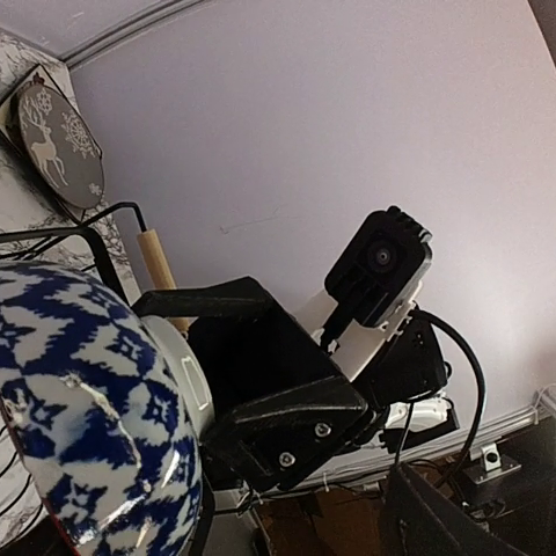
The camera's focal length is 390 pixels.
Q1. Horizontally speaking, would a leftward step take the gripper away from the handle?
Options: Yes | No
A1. No

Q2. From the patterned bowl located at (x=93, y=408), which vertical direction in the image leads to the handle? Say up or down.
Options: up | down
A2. up

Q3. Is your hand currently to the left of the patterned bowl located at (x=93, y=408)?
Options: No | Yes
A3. No

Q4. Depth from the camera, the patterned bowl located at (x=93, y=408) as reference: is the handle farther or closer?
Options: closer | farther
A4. farther

